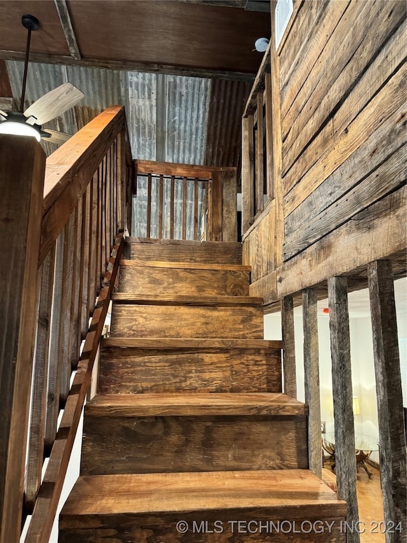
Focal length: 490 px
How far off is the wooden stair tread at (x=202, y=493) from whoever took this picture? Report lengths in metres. 1.574 m
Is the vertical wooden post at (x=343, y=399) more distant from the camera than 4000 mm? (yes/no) no
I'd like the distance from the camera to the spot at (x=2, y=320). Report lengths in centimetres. 110.1 cm
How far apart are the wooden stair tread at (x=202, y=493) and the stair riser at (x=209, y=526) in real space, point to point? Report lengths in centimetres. 10.3 cm
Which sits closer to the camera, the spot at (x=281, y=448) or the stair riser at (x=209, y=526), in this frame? the stair riser at (x=209, y=526)
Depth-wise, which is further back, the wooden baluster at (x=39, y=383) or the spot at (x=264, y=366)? the spot at (x=264, y=366)
